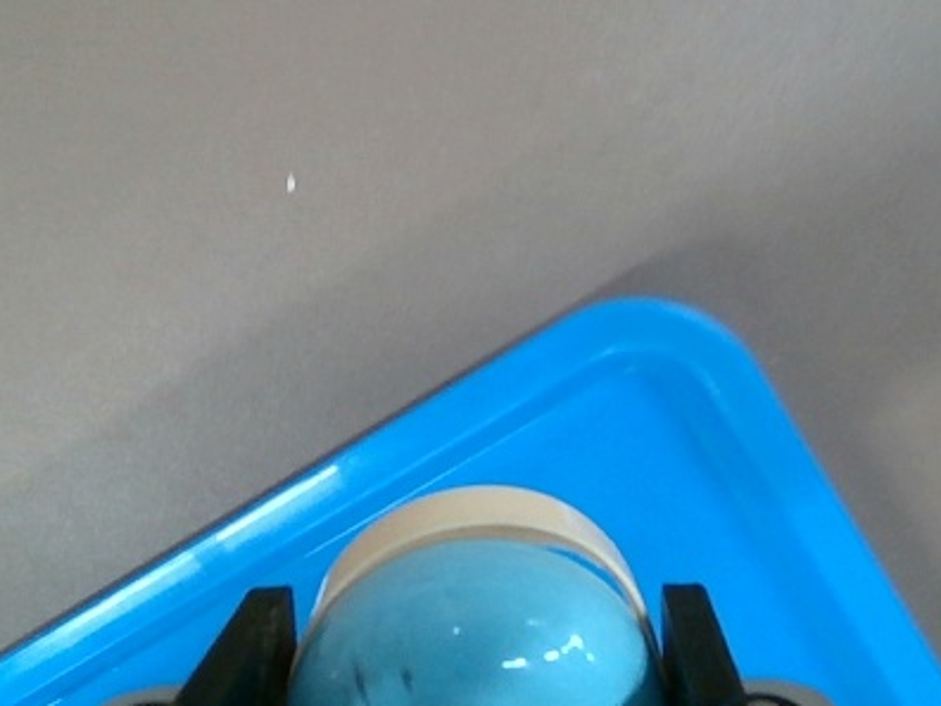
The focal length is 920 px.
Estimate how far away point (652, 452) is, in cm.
27.5
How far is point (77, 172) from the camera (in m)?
0.282
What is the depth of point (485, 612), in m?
0.127
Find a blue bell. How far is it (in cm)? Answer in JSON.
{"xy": [485, 690], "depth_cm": 12.2}
